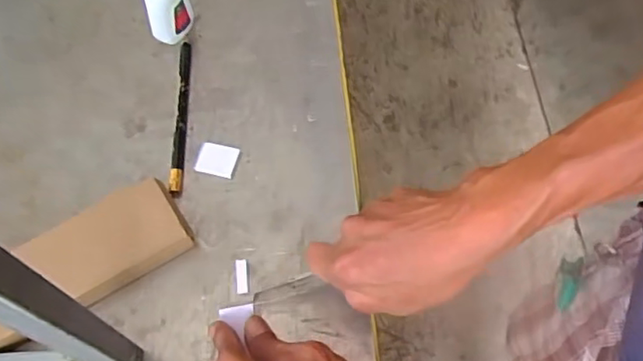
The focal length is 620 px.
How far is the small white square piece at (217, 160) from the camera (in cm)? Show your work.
Edges: (197, 154), (236, 164)
Actual span ≈ 3.3 cm
Apparent span = √((236 - 197)² + (164 - 154)²) = 40 px
Depth = focal length × actual span / apparent span = 620 × 3.3 / 40 = 51.1 cm
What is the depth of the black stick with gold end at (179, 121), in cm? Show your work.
Edges: (187, 42), (174, 197)
Actual span ≈ 13.0 cm
Apparent span = √((187 - 174)² + (197 - 42)²) = 156 px
Depth = focal length × actual span / apparent span = 620 × 13.0 / 156 = 51.7 cm
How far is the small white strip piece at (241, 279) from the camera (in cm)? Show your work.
Edges: (241, 259), (243, 294)
Actual span ≈ 2.7 cm
Apparent span = √((243 - 241)² + (294 - 259)²) = 35 px
Depth = focal length × actual span / apparent span = 620 × 2.7 / 35 = 47.8 cm
